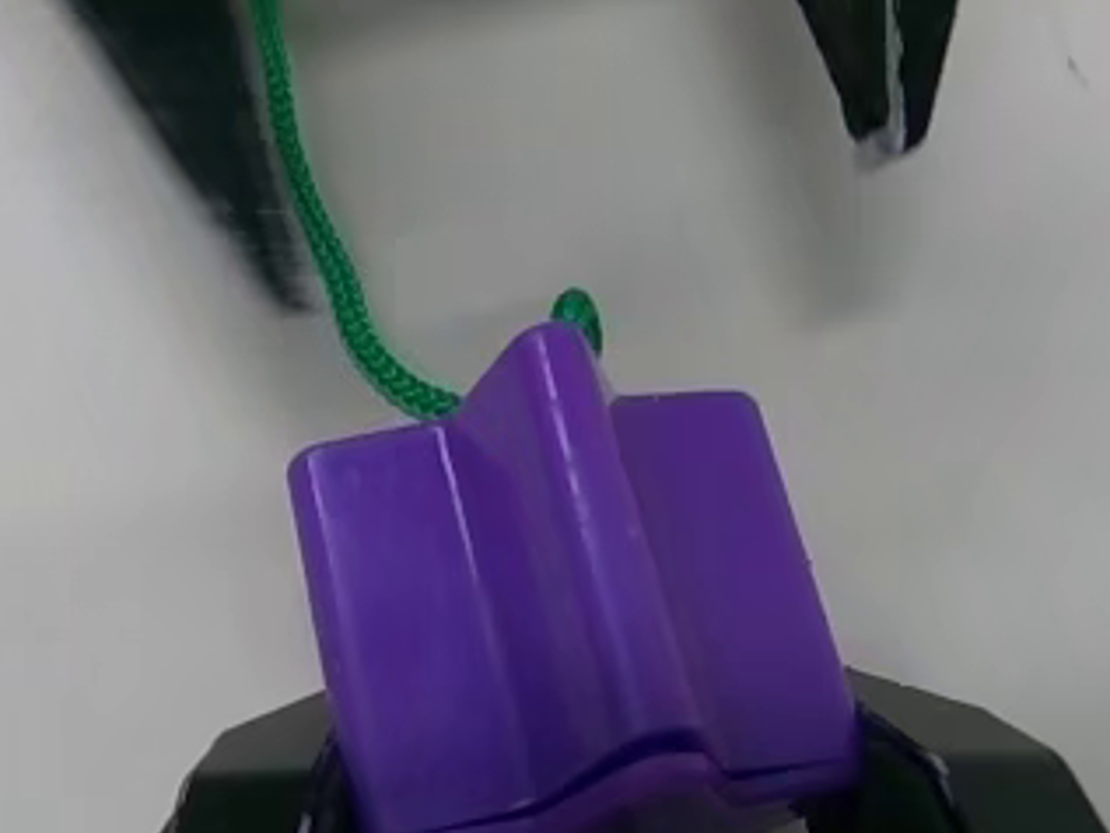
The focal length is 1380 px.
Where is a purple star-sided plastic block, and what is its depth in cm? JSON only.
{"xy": [579, 663], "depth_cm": 7.6}
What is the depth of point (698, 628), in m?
0.082
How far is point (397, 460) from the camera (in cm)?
8.7
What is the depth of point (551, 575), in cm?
7.9
